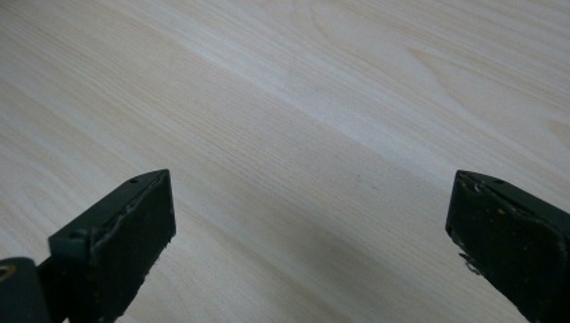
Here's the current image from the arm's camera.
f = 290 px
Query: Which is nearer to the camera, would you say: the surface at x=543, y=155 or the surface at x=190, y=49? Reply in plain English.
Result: Of the surface at x=543, y=155 and the surface at x=190, y=49, the one in front from the camera's view is the surface at x=543, y=155.
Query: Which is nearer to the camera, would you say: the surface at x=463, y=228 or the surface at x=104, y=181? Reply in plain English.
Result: Of the surface at x=463, y=228 and the surface at x=104, y=181, the one in front from the camera's view is the surface at x=463, y=228.
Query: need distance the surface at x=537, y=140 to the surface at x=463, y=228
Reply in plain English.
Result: The distance from the surface at x=537, y=140 to the surface at x=463, y=228 is 12.1 cm.
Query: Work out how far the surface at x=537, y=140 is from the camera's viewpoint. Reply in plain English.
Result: The estimated depth of the surface at x=537, y=140 from the camera is 15.8 cm.
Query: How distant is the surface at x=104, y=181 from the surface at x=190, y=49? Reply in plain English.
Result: The straight-line distance between the surface at x=190, y=49 and the surface at x=104, y=181 is 9.7 cm.
